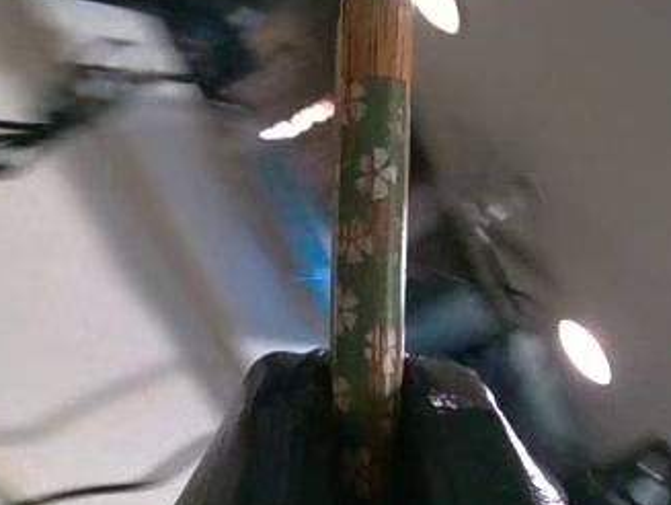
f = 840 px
(1) Now determine: the surface at 417,440 or the surface at 161,339, which is farther from the camera? Format: JSON
Solution: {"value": "surface at 161,339"}
(2) Now determine: the surface at 345,311 or the surface at 208,311, which is farther from the camera? Format: JSON
Solution: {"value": "surface at 208,311"}
(3) Depth reading at the surface at 411,432 in metres? Format: JSON
Solution: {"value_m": 0.076}
(4) How far away from the viewer does the surface at 397,471 sit in metres? Format: JSON
Solution: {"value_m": 0.077}
(5) Estimate the camera's range to the surface at 343,272. Measure in metres. Format: JSON
Solution: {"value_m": 0.082}
